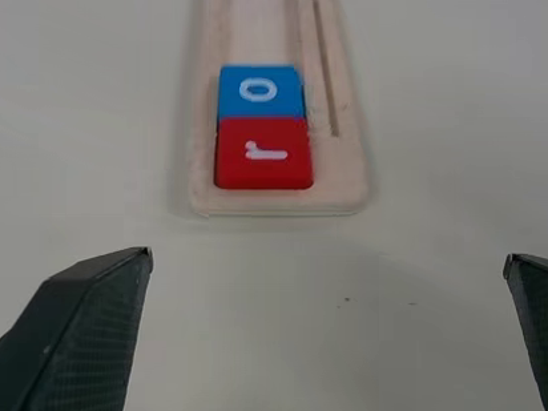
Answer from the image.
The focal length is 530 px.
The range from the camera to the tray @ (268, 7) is 27.2 cm.
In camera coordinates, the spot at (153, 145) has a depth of 21.1 cm.
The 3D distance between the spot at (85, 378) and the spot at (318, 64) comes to 19.5 cm.
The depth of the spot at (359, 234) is 18.4 cm.
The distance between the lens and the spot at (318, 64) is 23.8 cm.
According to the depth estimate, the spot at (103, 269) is 8.1 cm from the camera.
